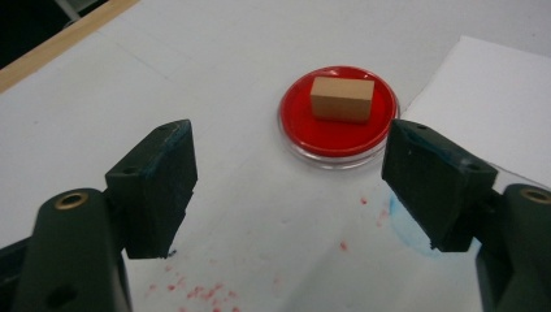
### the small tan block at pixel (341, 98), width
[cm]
~3.5 centimetres.

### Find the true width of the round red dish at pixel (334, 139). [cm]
~7.5 centimetres.

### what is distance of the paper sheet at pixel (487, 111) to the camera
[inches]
~7.1 inches.

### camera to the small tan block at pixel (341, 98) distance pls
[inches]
~6.5 inches.

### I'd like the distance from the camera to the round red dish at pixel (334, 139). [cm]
~17.5 centimetres.

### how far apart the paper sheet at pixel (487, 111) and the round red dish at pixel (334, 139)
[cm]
~10.3 centimetres.

